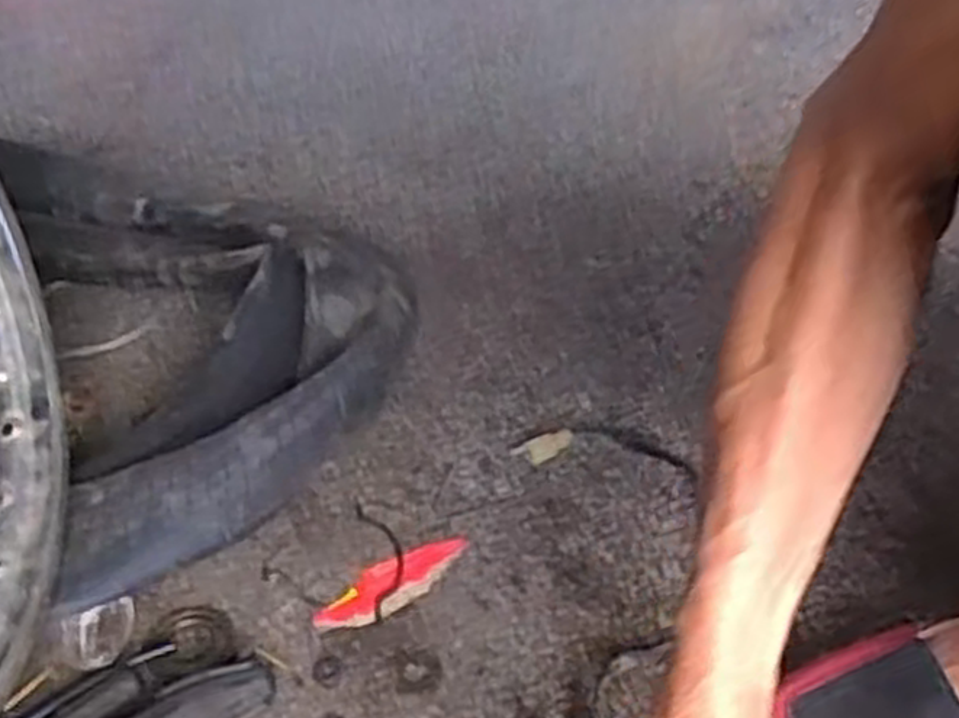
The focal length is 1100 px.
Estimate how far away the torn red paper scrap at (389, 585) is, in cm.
60.2
